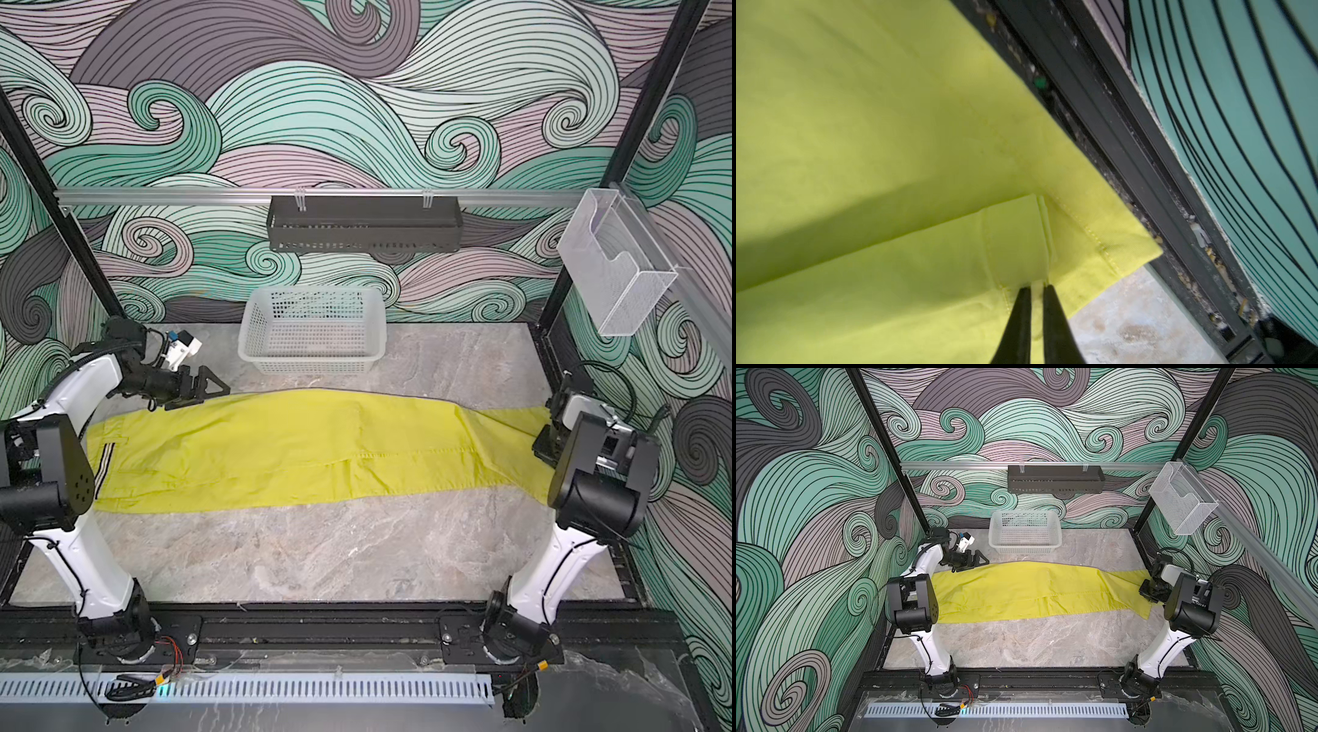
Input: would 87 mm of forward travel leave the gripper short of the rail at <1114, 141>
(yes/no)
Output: no
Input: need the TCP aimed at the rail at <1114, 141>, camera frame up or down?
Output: up
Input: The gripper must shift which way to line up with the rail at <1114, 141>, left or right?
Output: right
